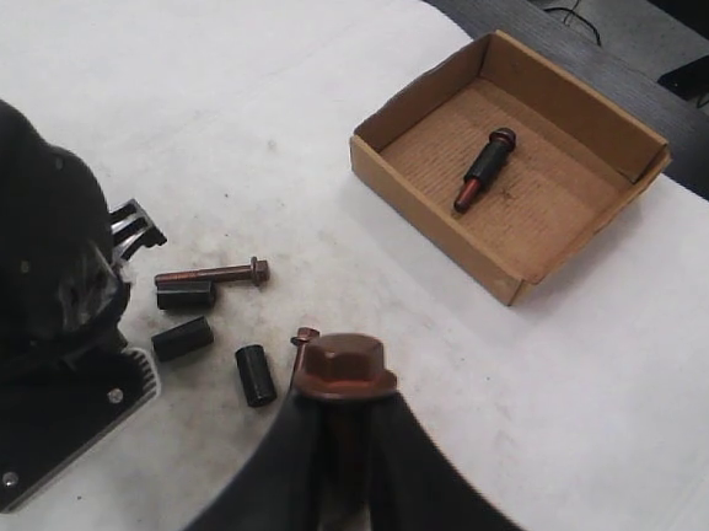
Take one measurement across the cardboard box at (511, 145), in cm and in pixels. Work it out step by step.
Actual size: about 15.9 cm
Opposite edges: (430, 238), (573, 76)
Size in the image = sqrt((573 - 430)^2 + (238 - 76)^2) = 216 px
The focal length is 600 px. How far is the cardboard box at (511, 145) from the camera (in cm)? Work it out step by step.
Depth = focal length * actual size / size in the image = 600 * 15.9 / 216 = 44.2 cm
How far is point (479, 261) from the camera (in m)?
0.38
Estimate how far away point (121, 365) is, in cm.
23.4
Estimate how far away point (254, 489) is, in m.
0.08
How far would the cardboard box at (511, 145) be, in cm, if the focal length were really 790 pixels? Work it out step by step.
Depth = focal length * actual size / size in the image = 790 * 15.9 / 216 = 58.2 cm
